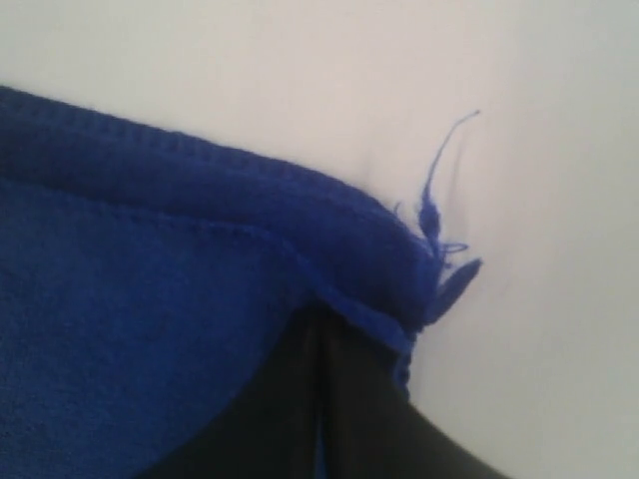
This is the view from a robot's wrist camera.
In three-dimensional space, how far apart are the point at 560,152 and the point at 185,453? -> 0.11 m
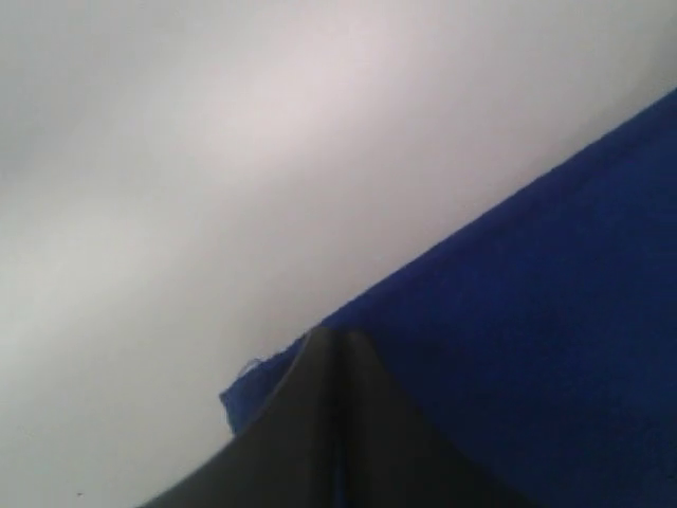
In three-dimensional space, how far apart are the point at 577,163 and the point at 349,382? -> 0.08 m
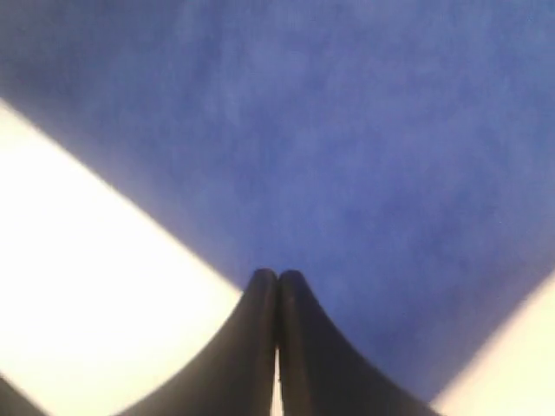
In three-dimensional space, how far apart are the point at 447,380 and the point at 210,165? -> 0.14 m
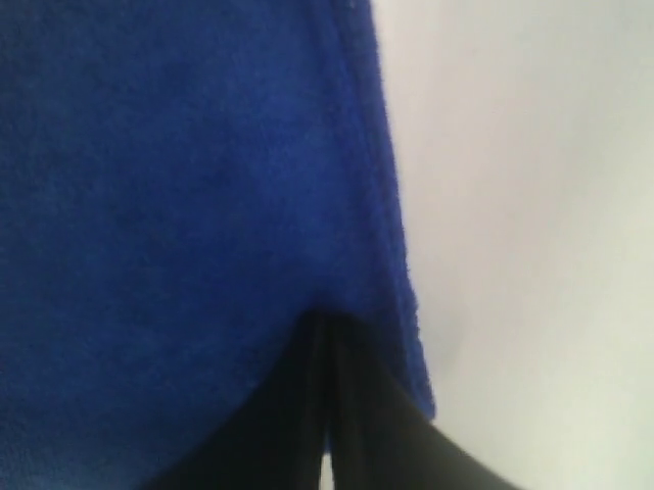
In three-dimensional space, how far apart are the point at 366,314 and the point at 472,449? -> 0.05 m
